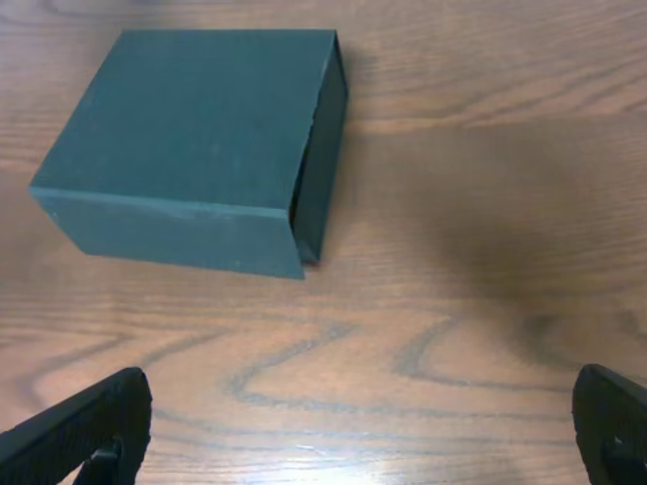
**Question:** Given the spot at [236, 461] and the spot at [162, 315], return the one closer to the camera.
**Answer:** The spot at [236, 461].

**Question:** Which would the camera see as farther away: the spot at [494, 119] or the spot at [512, 408]?
**Answer:** The spot at [494, 119].

**Question:** What's the range from the camera to the spot at [596, 210]?
**Answer:** 0.347 metres.

**Question:** How far off is the spot at [542, 220] from whoever took this picture?
**Answer:** 0.353 metres.

**Question:** If you stretched a string from the spot at [236, 461] straight to the spot at [596, 210], how long would it be?
**Answer:** 0.352 metres.

